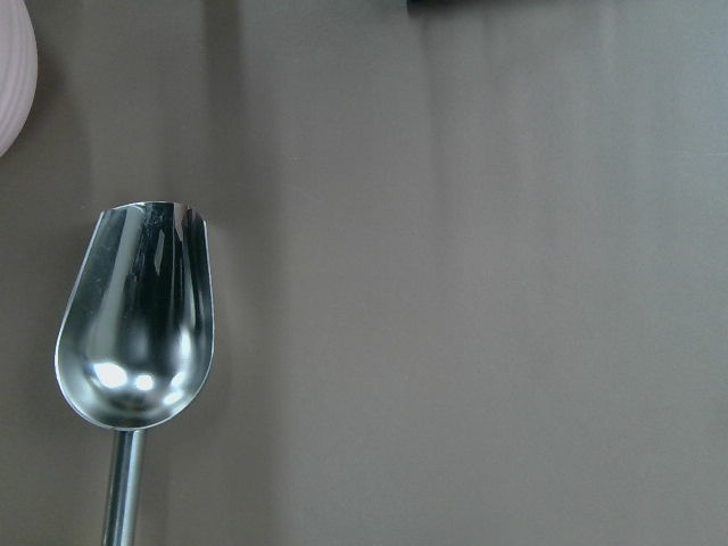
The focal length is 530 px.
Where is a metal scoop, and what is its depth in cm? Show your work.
Pixel: (134, 338)
Edge pixels: (55, 348), (198, 391)
Apparent size = sqrt((198 - 55)**2 + (391 - 348)**2) = 149 px
Real size ~ 9.0 cm
Depth = focal length * real size / apparent size = 530 * 9.0 / 149 = 32.0 cm
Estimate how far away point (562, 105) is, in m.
0.358
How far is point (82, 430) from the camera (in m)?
0.361
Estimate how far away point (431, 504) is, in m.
0.364
